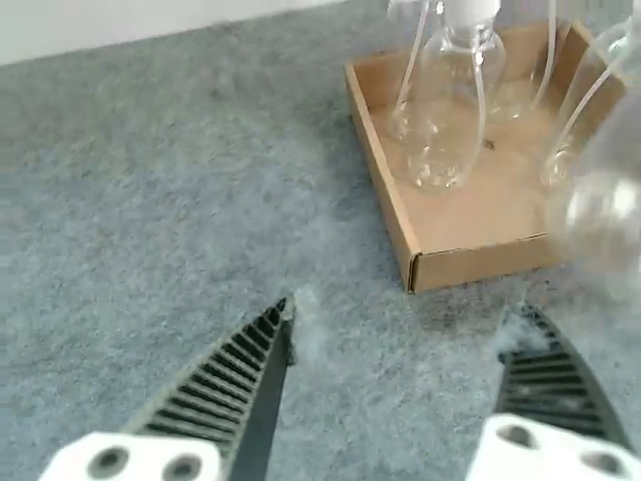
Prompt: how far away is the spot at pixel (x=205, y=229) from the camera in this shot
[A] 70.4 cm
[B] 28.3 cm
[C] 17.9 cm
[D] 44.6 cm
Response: [B]

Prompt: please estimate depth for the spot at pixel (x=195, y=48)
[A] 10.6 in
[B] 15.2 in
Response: [B]

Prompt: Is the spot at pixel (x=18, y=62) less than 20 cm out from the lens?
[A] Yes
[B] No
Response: [B]

